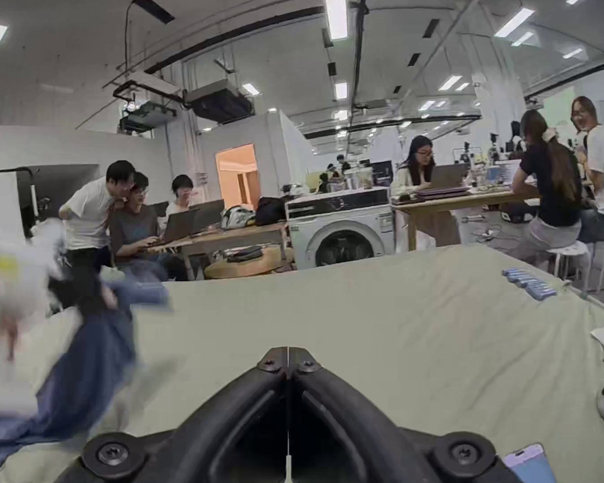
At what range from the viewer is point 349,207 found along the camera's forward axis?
1.363 meters

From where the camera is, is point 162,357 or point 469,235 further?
point 469,235

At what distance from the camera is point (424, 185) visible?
1810 mm

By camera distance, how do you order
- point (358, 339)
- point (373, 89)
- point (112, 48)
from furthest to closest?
point (373, 89) → point (112, 48) → point (358, 339)

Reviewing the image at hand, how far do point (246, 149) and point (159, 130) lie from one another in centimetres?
244.7

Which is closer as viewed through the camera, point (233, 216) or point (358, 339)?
point (358, 339)

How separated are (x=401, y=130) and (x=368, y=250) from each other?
7361 mm

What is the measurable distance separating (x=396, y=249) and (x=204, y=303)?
1.064 m

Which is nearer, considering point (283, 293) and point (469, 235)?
point (283, 293)

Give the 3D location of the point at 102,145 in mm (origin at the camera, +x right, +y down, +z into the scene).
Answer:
(-4111, -2000, 3923)

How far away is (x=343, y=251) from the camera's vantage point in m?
1.470

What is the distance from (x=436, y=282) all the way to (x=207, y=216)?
1.583m

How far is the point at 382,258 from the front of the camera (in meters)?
1.038

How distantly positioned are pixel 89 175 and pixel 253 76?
17.803 ft

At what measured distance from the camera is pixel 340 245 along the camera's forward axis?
4.796 feet

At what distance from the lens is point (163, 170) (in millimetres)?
5676

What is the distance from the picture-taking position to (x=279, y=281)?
3.275 feet

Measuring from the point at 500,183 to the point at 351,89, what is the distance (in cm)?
648.4

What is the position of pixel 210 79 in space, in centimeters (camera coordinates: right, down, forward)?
(-254.3, -464.7, 596.7)

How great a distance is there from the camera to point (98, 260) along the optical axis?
5.175ft

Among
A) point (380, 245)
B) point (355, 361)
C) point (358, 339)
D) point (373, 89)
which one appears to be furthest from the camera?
point (373, 89)

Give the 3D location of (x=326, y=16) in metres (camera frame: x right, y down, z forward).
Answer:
(0.411, -3.207, 2.676)

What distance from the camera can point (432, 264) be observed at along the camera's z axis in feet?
2.760
